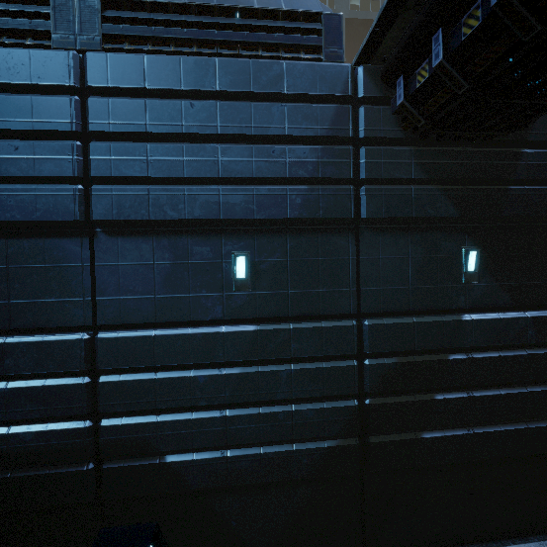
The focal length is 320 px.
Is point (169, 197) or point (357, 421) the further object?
point (357, 421)

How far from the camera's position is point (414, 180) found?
7.42 meters

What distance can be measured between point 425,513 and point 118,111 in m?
11.9

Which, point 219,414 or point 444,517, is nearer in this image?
point 219,414

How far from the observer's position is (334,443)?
24.4 ft

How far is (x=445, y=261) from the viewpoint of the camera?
304 inches

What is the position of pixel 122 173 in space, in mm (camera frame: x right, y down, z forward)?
(-3214, -2136, 6861)

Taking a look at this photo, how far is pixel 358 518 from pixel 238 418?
398 centimetres

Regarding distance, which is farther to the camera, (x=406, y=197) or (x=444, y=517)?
(x=444, y=517)

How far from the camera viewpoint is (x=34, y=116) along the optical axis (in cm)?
669

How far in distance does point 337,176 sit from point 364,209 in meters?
0.98

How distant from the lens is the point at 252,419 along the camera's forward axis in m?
7.25

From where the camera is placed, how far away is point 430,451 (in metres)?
7.62

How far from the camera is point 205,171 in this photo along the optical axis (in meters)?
6.99

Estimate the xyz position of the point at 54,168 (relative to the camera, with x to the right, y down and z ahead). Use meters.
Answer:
(-4.54, -2.19, 6.75)

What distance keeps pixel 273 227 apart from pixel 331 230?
4.57 feet

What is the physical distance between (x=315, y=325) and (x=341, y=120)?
4.79 metres

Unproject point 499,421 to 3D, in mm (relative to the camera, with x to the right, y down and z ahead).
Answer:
(5697, 3737, 7813)

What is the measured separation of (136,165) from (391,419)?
8197 millimetres

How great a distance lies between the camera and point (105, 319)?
23.4ft

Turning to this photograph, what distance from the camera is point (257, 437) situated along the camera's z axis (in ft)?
23.9
